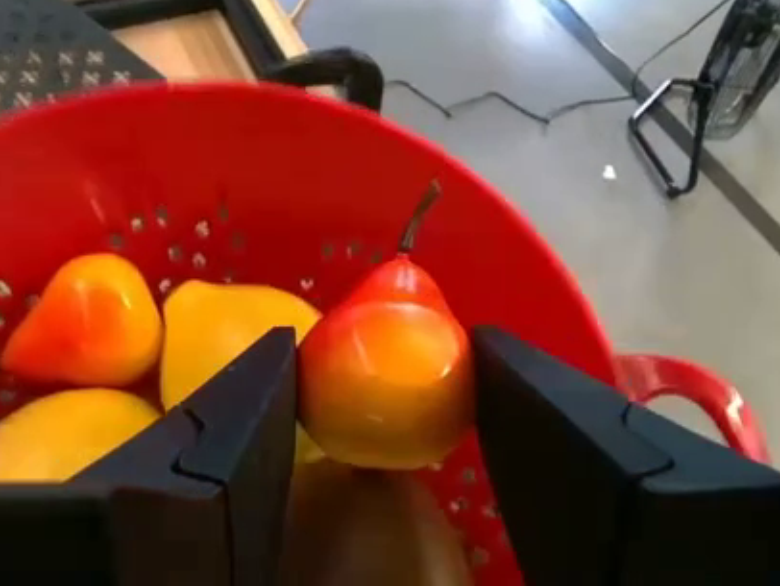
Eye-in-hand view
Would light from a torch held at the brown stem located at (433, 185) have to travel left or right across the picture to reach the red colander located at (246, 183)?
Left.
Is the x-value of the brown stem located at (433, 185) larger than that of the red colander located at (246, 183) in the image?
Yes.
